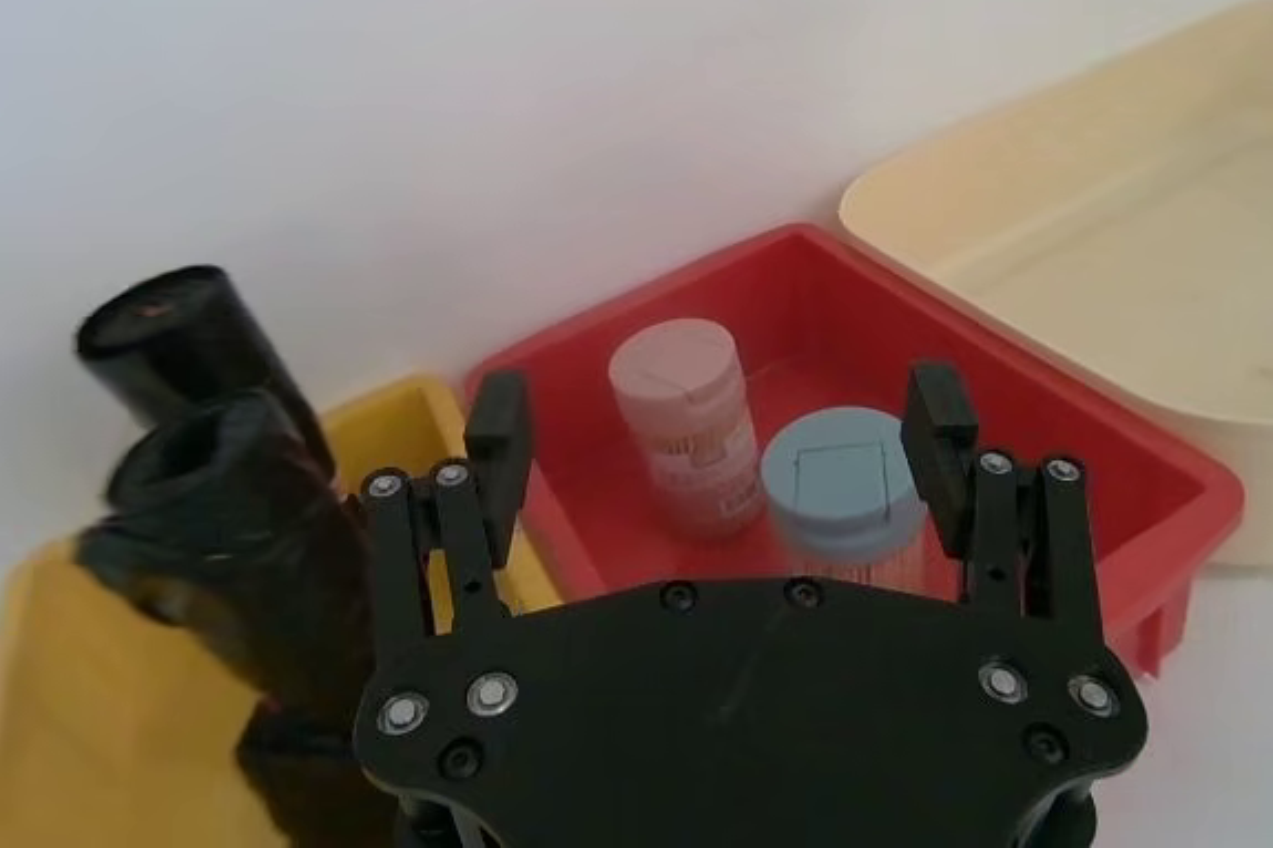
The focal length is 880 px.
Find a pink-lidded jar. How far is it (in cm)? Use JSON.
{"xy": [678, 377], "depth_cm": 32.8}
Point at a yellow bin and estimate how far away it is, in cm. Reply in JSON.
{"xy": [116, 720], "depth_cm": 34.2}
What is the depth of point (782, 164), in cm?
43.7
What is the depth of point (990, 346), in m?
0.33
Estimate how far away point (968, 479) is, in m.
0.15
